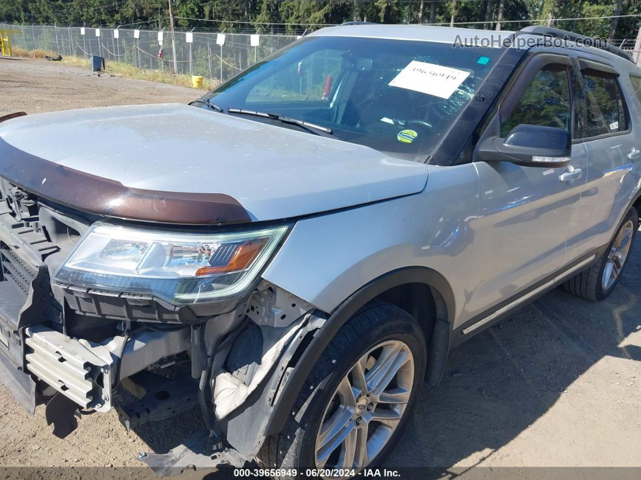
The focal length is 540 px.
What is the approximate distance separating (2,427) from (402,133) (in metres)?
2.51

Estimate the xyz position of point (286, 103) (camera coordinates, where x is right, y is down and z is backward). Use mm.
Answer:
(-215, -858, -3367)

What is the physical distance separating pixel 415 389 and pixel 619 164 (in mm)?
2426

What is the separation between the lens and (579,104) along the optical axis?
11.4 ft

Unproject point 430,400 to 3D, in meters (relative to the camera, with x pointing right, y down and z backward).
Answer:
(0.66, 0.96, -3.21)

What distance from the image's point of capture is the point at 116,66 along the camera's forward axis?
1369 inches

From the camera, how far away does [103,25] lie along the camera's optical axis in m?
73.2

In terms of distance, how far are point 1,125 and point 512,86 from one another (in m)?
2.57

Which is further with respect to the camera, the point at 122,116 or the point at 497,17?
the point at 497,17

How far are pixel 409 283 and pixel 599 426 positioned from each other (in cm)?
171

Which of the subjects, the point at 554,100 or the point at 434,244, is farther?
the point at 554,100

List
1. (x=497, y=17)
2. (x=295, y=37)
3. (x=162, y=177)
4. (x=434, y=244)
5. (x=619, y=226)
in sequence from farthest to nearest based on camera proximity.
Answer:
(x=497, y=17), (x=295, y=37), (x=619, y=226), (x=434, y=244), (x=162, y=177)

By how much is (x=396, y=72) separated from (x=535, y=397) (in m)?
2.16

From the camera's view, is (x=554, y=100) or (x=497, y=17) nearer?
(x=554, y=100)

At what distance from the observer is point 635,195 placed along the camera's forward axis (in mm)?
4336

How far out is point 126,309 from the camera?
1.74 metres

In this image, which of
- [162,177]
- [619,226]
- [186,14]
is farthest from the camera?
[186,14]

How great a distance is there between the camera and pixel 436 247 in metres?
2.35

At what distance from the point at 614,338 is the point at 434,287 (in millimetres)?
2521

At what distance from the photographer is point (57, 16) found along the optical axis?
77.5 m

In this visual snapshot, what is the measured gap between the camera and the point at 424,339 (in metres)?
2.54

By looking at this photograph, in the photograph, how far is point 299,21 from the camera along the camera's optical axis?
5312 centimetres

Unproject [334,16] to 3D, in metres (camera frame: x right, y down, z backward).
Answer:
(1.29, -21.23, -50.88)
